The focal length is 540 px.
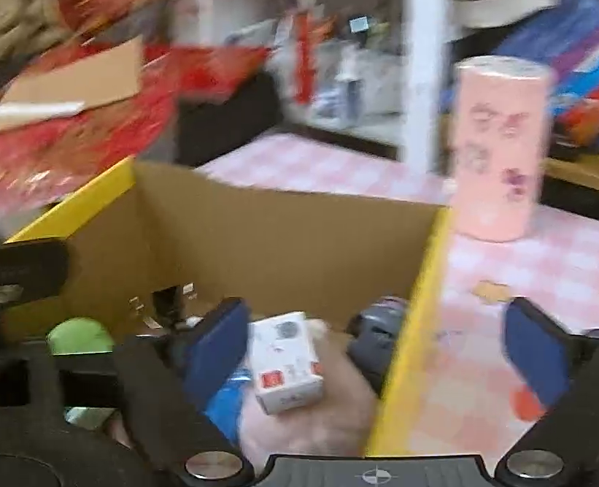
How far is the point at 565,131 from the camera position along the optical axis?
56.6 cm

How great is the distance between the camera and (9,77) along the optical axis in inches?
35.32

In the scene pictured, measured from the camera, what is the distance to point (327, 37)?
823 millimetres

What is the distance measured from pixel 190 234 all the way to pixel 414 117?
32.9 cm

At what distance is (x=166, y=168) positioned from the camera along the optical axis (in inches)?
14.94

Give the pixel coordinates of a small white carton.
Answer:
(287,360)

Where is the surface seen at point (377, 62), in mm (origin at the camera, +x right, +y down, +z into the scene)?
(108, -255, 736)

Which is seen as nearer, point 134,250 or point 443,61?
point 134,250

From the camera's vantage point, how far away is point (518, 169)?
0.453 meters

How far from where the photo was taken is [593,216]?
56.0 centimetres

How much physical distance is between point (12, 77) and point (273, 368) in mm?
914

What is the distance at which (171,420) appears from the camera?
0.234ft

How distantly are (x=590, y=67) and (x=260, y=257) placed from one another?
43.2cm

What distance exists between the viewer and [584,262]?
45.5 cm

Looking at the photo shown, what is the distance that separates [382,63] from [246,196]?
0.461 m

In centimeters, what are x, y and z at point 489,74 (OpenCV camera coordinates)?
(15.8, -14.1, 42.1)

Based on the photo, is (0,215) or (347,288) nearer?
(347,288)

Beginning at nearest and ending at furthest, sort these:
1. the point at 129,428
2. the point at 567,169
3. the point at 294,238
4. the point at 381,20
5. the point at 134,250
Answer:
the point at 129,428, the point at 294,238, the point at 134,250, the point at 567,169, the point at 381,20
